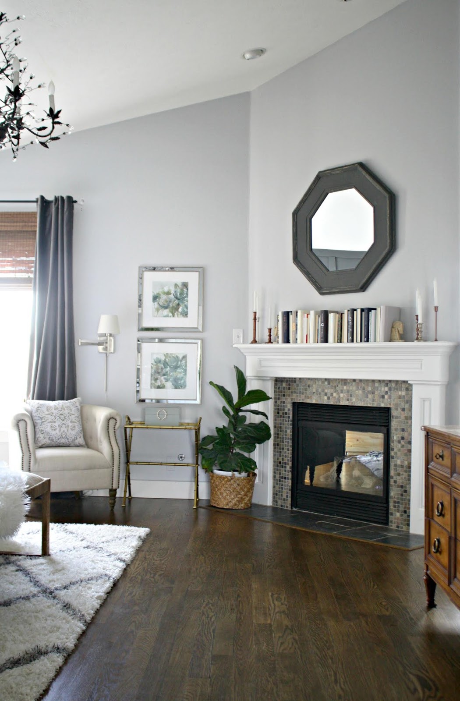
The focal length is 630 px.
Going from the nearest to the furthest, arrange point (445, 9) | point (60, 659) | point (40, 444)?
point (60, 659)
point (445, 9)
point (40, 444)

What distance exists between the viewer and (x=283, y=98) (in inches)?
196

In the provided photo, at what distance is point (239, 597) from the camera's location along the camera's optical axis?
296 cm

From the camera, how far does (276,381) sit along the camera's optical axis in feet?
16.3

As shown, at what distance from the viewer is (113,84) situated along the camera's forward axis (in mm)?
4672

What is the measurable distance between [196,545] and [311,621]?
4.09 feet

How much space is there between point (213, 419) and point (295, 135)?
2.38 m

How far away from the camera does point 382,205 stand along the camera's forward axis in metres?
4.33

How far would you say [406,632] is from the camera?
259 cm

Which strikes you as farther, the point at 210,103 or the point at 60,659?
the point at 210,103

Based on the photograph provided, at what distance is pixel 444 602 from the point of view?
297 centimetres

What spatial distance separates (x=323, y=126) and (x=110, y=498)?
3240 millimetres

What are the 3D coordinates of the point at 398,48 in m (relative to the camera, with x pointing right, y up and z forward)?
(1.16, 2.08, 4.31)

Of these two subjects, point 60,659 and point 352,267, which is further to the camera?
point 352,267

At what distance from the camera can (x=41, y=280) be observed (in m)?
5.32

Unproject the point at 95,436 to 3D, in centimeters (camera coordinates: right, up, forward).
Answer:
(-107, -68, 496)

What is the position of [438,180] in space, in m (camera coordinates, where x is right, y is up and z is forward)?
(1.37, 1.12, 4.11)

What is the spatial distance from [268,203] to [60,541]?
2.99 metres

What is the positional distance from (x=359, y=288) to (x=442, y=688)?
2.79 metres

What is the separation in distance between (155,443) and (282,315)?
1.57 m

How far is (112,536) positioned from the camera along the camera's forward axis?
3938 millimetres

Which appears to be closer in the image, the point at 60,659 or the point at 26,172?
the point at 60,659

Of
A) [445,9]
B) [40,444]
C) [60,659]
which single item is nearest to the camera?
[60,659]
